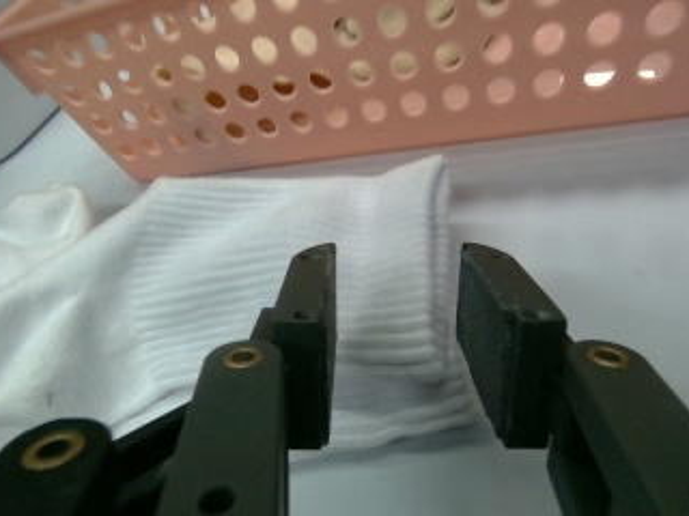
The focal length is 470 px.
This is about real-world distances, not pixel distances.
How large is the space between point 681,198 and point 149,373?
16.4cm

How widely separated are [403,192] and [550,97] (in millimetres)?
63

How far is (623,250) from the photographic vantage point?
0.13 meters

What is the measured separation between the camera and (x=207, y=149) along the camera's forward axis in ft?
0.67

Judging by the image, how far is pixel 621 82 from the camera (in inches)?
5.67

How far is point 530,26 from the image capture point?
5.32 inches

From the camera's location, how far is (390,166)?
183mm

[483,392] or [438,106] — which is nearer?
[483,392]

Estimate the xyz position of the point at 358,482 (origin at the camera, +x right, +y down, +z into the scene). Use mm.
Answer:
(4, 55, 115)

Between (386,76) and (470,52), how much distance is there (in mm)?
28

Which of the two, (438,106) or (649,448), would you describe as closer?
(649,448)

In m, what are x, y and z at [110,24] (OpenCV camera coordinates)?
(-0.079, -0.079, 0.160)

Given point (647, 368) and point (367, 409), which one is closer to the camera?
point (647, 368)

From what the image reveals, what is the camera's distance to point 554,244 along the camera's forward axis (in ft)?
0.45

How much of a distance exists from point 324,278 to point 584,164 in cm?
11.1

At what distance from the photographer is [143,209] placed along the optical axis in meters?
0.15

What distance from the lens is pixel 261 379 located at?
0.06 metres

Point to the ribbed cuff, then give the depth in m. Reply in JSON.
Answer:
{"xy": [390, 267], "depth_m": 0.120}
